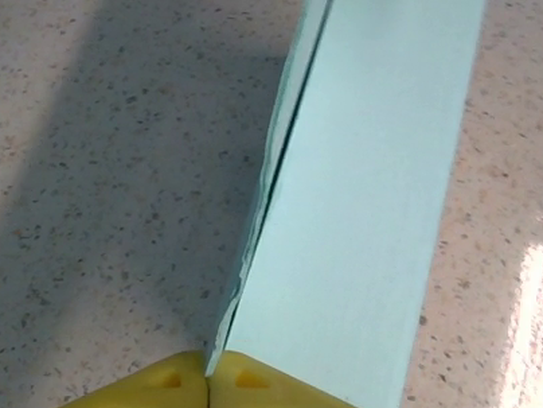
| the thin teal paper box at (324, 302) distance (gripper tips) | 3.4 centimetres |
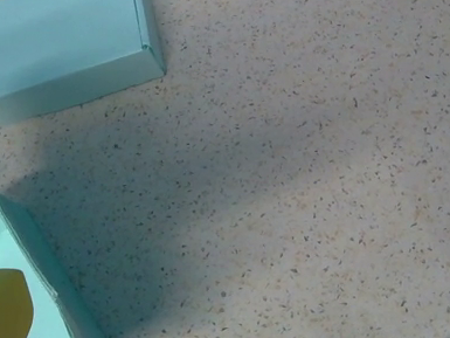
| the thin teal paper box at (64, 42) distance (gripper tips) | 32.6 centimetres |
